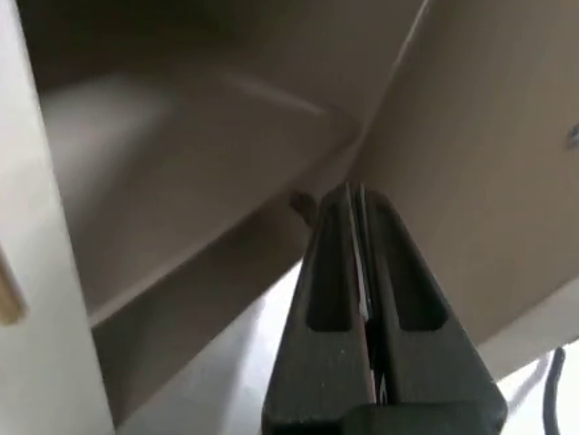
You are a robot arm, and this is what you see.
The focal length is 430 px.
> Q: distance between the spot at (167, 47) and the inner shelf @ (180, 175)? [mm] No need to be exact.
235 mm
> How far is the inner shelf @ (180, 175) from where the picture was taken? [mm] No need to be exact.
419 mm
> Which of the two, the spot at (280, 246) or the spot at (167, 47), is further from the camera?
the spot at (280, 246)
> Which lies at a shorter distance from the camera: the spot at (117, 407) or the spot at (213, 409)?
the spot at (117, 407)
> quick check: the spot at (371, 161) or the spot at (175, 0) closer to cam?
the spot at (371, 161)
